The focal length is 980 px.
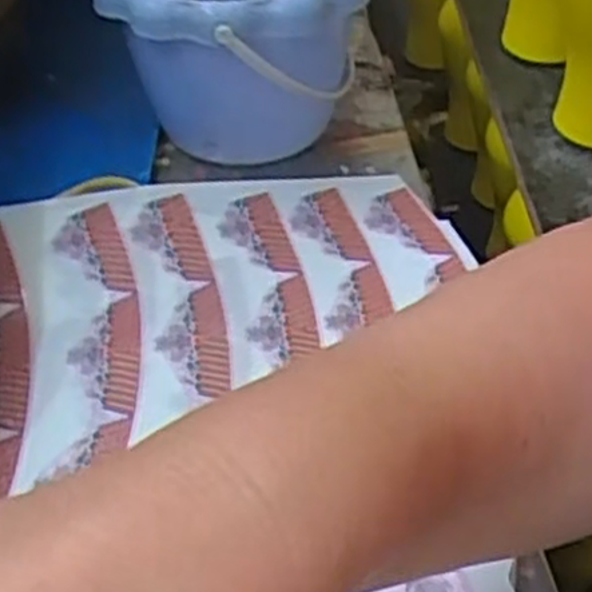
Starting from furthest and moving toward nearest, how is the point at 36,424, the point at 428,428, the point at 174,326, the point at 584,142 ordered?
the point at 584,142 > the point at 174,326 > the point at 36,424 > the point at 428,428

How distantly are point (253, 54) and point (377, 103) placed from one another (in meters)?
0.162

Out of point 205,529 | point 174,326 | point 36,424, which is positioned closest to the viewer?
point 205,529

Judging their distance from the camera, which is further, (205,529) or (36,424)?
(36,424)

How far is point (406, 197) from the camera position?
55.2 cm

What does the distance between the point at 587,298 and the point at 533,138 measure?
0.487 metres

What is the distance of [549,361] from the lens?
0.825 feet

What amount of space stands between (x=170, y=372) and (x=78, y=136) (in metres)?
0.216

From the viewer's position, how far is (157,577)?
159 mm

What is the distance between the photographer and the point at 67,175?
60.0cm

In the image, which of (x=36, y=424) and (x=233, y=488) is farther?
(x=36, y=424)

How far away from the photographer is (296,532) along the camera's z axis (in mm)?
174

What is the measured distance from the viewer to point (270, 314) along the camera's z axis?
0.488m

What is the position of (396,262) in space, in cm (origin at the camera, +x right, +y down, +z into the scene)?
(5.3, -1.7, 51.7)

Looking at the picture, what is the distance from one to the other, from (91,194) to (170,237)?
2.02 inches

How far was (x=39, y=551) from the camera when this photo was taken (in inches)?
6.40

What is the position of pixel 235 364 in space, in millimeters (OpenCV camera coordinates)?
(-29, 33, 472)

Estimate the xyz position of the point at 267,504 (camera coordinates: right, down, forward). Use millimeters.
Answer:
(-5, 38, 176)

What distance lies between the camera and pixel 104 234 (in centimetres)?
52.0

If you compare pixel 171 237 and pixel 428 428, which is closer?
pixel 428 428

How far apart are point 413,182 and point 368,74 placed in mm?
123

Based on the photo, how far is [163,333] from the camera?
1.579 ft

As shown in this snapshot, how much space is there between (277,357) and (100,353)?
8.5 cm
